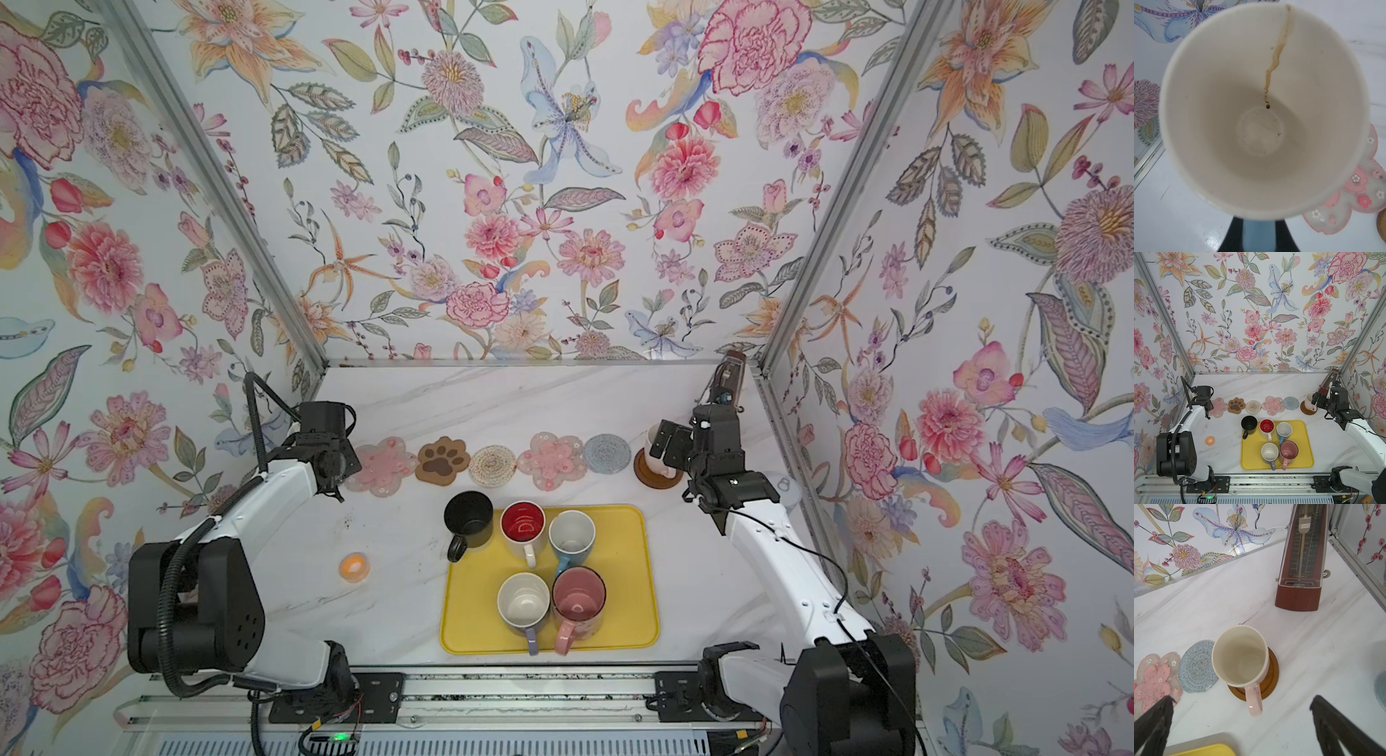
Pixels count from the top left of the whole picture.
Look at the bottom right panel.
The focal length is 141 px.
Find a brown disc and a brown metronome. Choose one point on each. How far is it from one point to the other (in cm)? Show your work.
Brown disc: at (1272, 676), depth ~ 26.6 cm
Brown metronome: at (1301, 569), depth ~ 25.2 cm
Gap in the image plane ~ 19.1 cm
Depth gap = 26.6 - 25.2 = 1.4 cm
Distance = sqrt(gap in the image plane**2 + depth gap**2) = sqrt(19.1**2 + 1.4**2) = 19.2 cm
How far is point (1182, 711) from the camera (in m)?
0.29
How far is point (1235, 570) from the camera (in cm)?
42.4
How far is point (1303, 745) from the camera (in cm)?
22.1
